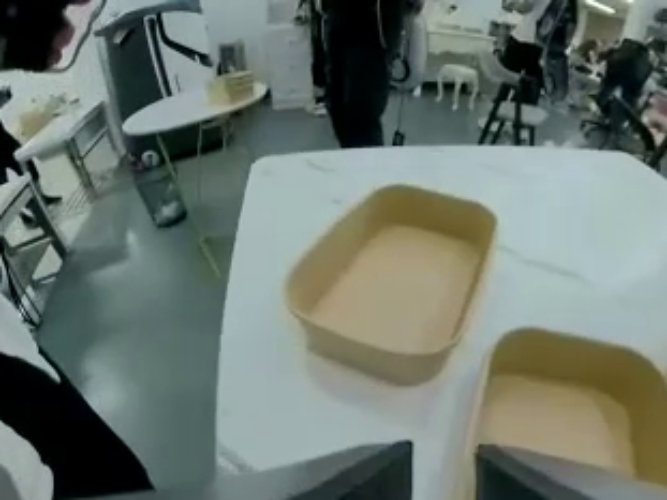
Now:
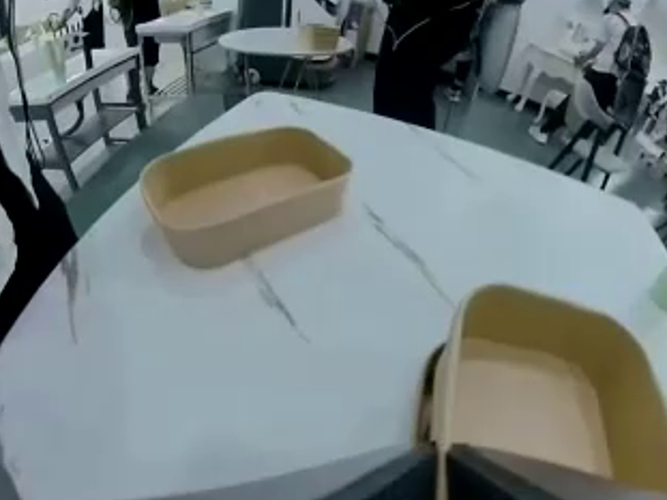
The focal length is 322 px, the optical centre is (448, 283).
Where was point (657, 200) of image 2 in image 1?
[574, 132]
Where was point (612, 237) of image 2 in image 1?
[640, 190]
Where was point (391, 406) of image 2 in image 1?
hidden
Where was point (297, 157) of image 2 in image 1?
[396, 219]
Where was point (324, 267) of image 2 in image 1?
[527, 317]
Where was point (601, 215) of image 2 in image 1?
[618, 175]
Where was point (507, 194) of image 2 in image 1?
[558, 185]
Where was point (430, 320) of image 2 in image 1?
[626, 320]
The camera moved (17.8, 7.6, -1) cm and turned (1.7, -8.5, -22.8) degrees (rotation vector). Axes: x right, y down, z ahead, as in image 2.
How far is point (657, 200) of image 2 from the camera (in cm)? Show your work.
In image 1: (574, 132)
Lens distortion: too large to triangulate
Depth by eye ≈ 308.6 cm
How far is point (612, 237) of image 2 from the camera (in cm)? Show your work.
In image 1: (640, 190)
Lens distortion: too large to triangulate
Depth by eye ≈ 43.5 cm
